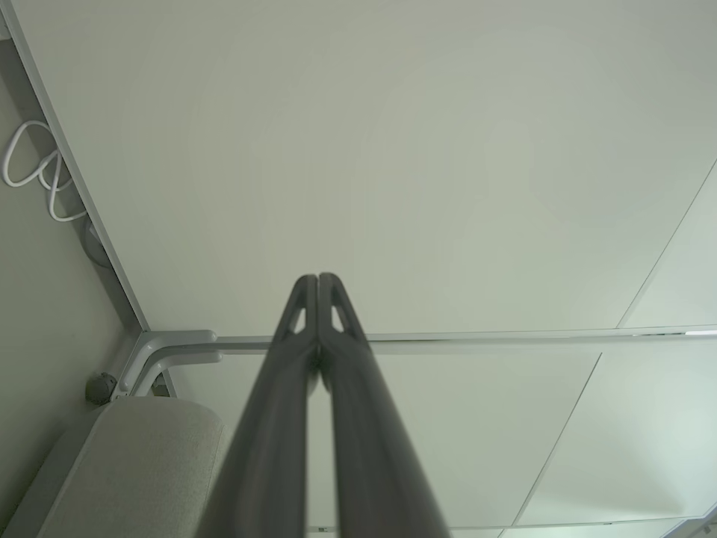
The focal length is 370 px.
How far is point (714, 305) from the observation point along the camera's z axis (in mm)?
916

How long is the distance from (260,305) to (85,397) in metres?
0.397

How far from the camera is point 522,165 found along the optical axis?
0.668 m

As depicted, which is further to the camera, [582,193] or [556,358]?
[556,358]

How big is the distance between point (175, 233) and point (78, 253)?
0.220 m

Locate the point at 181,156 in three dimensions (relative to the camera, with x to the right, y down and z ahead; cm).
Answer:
(-31.0, -19.8, 60.6)

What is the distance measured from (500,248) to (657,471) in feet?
4.017

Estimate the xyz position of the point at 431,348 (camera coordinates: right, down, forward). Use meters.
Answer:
(0.182, 0.198, 0.926)

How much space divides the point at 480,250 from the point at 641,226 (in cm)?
32.9

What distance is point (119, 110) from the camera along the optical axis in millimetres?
553

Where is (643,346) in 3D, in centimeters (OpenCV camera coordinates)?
(70.9, 19.2, 93.9)

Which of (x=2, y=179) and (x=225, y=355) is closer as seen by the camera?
(x=2, y=179)

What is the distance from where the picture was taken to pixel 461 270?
796 millimetres

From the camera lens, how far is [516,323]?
898 millimetres

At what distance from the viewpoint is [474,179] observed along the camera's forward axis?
676 mm

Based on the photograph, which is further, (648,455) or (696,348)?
(648,455)

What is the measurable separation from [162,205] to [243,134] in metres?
0.217

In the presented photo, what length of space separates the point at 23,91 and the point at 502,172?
875mm

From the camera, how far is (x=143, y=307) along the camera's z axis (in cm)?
79.7

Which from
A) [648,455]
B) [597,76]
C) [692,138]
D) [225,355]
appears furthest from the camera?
[648,455]

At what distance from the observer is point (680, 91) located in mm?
612

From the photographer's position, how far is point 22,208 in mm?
564

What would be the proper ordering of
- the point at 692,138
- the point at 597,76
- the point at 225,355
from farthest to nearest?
the point at 225,355 → the point at 692,138 → the point at 597,76
